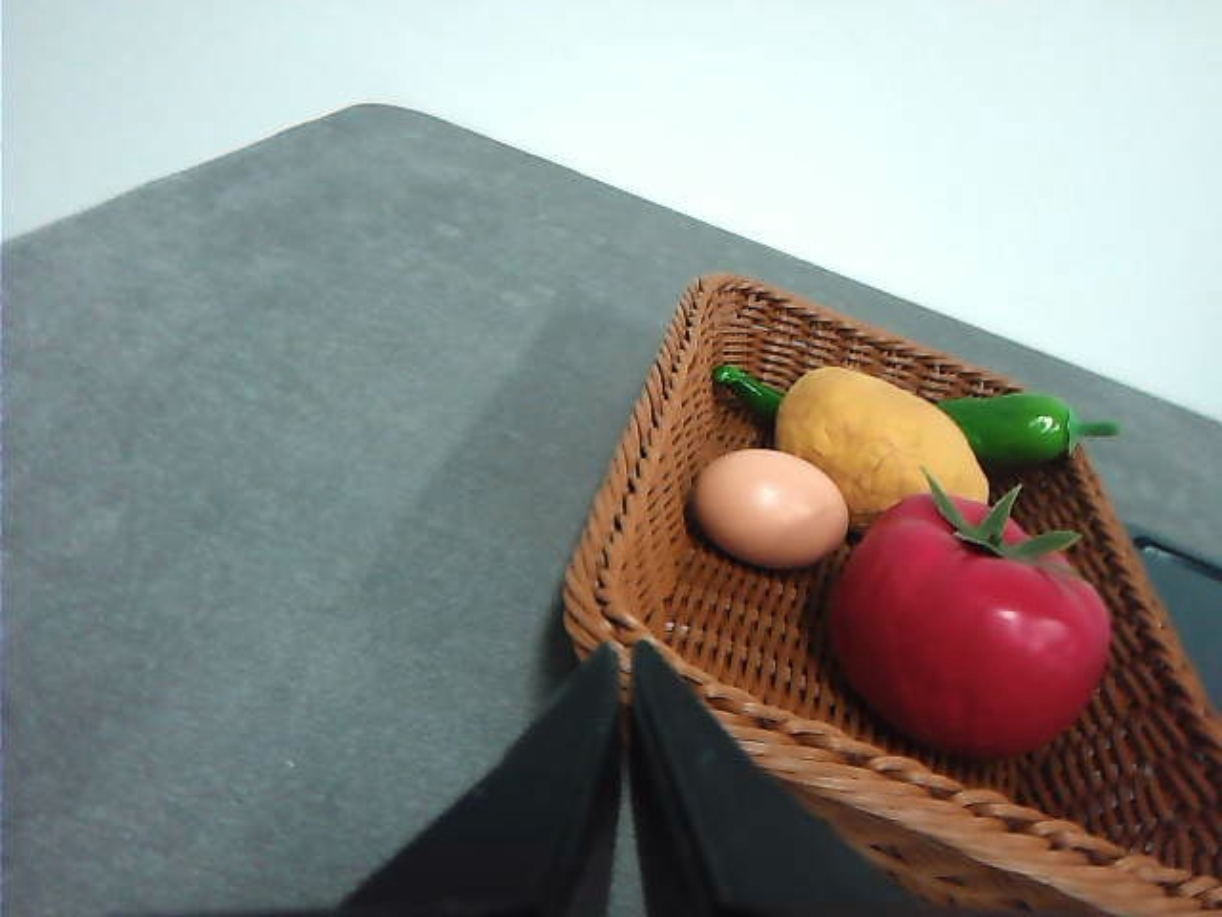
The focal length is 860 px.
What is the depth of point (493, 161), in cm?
66.3
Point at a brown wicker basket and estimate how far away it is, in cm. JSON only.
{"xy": [659, 449], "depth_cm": 28.6}
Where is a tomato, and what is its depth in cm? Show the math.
Position in the image: (965, 629)
Endpoints: (895, 726), (1038, 535)
Apparent span = sqrt((1038 - 895)^2 + (726 - 535)^2) = 239 px
Real span ≈ 7.5 cm
Distance from the camera = focal length * real span / apparent span = 860 * 7.5 / 239 = 27.0 cm
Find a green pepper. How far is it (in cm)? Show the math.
Position in the image: (1012, 426)
Endpoints: (1028, 394), (1028, 465)
Apparent span = 465 - 394 = 71 px
Real span ≈ 3.2 cm
Distance from the camera = focal length * real span / apparent span = 860 * 3.2 / 71 = 38.8 cm
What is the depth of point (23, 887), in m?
0.179
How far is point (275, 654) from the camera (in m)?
0.246
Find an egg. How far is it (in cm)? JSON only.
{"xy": [772, 505], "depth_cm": 31.4}
